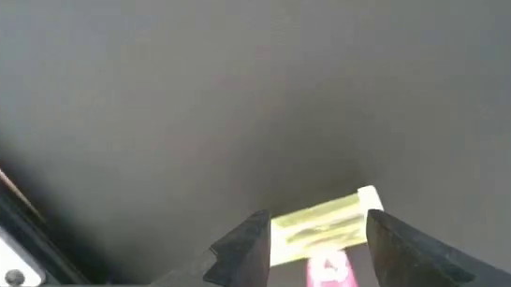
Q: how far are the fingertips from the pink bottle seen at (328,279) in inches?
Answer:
around 1.2 inches
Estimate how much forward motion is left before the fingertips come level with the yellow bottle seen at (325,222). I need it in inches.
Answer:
around 1.1 inches
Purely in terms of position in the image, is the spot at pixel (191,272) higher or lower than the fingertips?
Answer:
lower
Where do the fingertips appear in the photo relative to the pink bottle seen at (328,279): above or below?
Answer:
above
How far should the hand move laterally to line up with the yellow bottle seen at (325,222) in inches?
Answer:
right 0.3 inches
